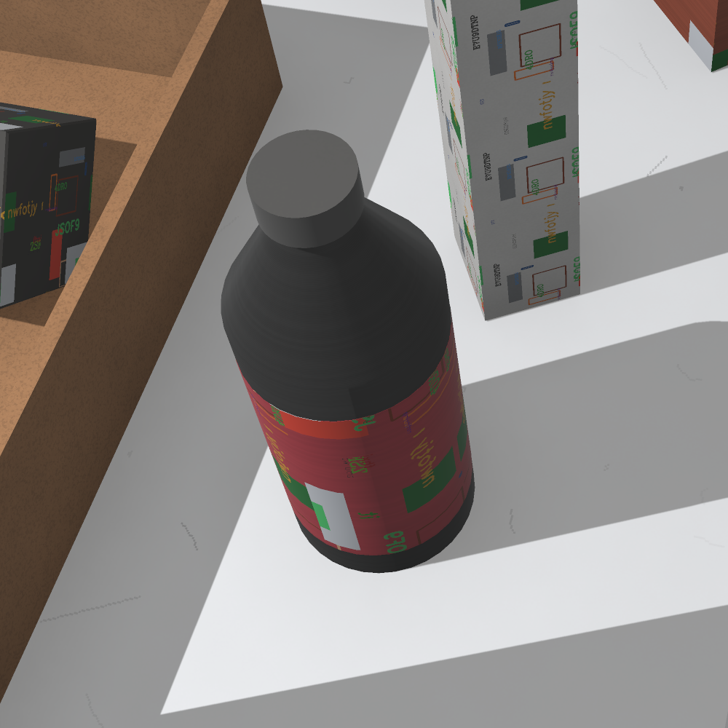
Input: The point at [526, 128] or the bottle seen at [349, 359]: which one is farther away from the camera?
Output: Farther: the point at [526, 128]
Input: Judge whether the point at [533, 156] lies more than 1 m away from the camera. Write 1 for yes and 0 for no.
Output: 0
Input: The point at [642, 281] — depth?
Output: Approximately 0.570 m.
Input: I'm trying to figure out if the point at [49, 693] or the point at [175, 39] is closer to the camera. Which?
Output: That would be the point at [49, 693].
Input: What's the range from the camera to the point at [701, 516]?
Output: Depth: 0.514 m.
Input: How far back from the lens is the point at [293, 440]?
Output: I'd estimate 0.446 m.
